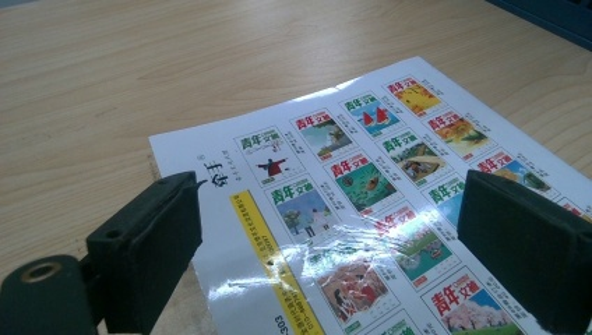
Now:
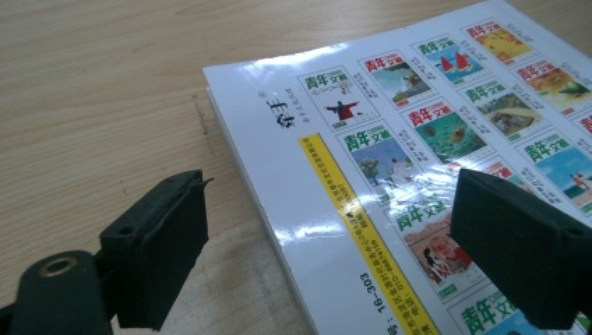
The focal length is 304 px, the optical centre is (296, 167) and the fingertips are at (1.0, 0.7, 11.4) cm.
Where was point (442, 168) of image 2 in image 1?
[356, 215]
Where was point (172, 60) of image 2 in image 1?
[131, 123]
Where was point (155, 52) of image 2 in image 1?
[117, 116]
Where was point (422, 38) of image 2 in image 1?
[348, 96]
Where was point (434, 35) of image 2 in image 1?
[359, 92]
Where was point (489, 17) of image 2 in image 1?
[407, 74]
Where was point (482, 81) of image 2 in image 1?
[397, 133]
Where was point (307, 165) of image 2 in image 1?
[236, 220]
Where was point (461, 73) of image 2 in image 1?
[380, 126]
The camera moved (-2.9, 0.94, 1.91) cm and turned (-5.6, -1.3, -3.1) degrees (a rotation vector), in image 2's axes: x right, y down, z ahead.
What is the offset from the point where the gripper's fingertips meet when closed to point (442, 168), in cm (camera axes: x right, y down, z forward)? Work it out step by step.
Same point in image 1: (356, 215)
Lens distortion: small
Corrected for the turn = (356, 215) rotated by (5.6, 1.3, 3.1) degrees = (361, 188)
Disparity in x = 361 - 442 = -81 px
Pixels from centre = 361 - 296 = 65 px
Depth = (focal length × move right - pixels from centre × move ahead) / disparity = (304 × (-2.9) - 65 × 1.91) / (-81) = (-881.6 - 124.15) / (-81) = -1005.75 / (-81) = 12.4 cm
Right of the camera = (x - centre x) × depth / focal length = (442 - 296) × 12.4 / 304 = 6.0 cm
Down from the camera = (y - centre y) × depth / focal length = (168 - 167) × 12.4 / 304 = 0.0 cm
Offset = (right, down, depth) - fingertips = (6.0, 0.0, 12.4) - (1.0, 0.7, 11.4) = (5.0, -0.7, 1.0) cm
If I closed now, would that point be between the fingertips? no
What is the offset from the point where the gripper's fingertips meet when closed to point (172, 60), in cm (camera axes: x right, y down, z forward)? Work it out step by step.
Same point in image 1: (131, 123)
Lens distortion: small
Corrected for the turn = (131, 123) rotated by (5.6, 1.3, 3.1) degrees = (140, 84)
Disparity in x = 140 - 172 = -32 px
Pixels from centre = 140 - 296 = -156 px
Depth = (focal length × move right - pixels from centre × move ahead) / disparity = (304 × (-2.9) - (-156) × 1.91) / (-32) = (-881.6 - (-297.96)) / (-32) = -583.64 / (-32) = 18.2 cm
Right of the camera = (x - centre x) × depth / focal length = (172 - 296) × 18.2 / 304 = -7.4 cm
Down from the camera = (y - centre y) × depth / focal length = (60 - 167) × 18.2 / 304 = -6.4 cm
Offset = (right, down, depth) - fingertips = (-7.4, -6.4, 18.2) - (1.0, 0.7, 11.4) = (-8.4, -7.1, 6.8) cm
If I closed now, would that point be between the fingertips? no
